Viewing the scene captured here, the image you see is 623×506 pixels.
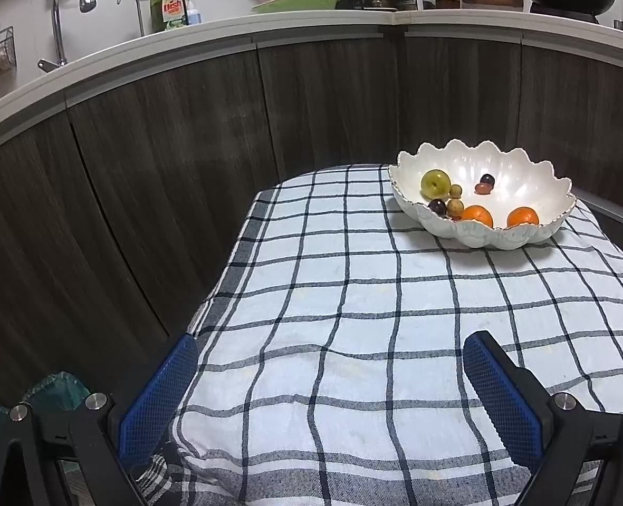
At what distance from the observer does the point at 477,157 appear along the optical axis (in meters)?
0.502

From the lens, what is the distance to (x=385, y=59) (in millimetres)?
779

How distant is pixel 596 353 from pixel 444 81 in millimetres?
751

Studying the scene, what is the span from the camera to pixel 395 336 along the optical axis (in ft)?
0.967

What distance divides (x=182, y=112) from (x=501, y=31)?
718 mm

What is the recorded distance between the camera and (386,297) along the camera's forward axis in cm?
33.9

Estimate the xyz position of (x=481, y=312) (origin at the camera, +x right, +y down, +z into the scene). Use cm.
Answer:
(17.4, 6.3, 29.8)

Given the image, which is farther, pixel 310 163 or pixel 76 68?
pixel 310 163

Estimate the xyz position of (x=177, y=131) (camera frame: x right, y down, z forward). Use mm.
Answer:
(-262, -231, 557)

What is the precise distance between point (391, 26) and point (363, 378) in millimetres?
900

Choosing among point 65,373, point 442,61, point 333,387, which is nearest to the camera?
point 333,387

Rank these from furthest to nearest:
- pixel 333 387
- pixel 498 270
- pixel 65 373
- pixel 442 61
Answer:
pixel 442 61, pixel 65 373, pixel 498 270, pixel 333 387

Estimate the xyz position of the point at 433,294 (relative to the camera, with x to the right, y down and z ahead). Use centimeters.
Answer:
(13.1, 4.6, 33.1)

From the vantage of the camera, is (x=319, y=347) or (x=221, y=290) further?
(x=221, y=290)

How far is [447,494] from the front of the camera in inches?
6.51

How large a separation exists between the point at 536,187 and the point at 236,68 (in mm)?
600

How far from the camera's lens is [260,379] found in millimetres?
271

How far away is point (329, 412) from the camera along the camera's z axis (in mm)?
238

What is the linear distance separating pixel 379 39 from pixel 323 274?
0.722 metres

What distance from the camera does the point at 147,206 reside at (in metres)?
0.584

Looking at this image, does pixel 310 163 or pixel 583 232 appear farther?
pixel 310 163

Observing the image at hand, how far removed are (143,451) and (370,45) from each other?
91.6 centimetres

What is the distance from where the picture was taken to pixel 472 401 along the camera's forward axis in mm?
221
